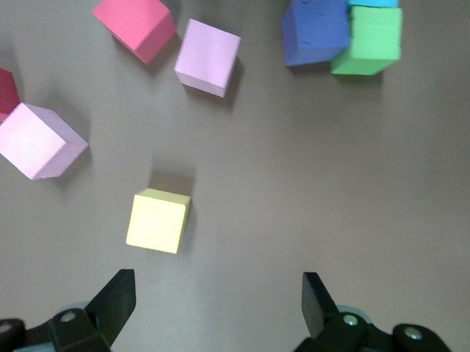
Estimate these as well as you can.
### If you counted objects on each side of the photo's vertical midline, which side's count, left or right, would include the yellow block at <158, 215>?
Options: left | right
left

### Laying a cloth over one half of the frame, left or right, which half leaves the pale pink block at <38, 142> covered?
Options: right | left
left

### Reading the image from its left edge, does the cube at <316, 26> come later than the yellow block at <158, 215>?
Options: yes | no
yes

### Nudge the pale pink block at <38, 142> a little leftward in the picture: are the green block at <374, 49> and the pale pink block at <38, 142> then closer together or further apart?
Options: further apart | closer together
further apart

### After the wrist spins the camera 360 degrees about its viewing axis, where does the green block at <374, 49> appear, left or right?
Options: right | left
right

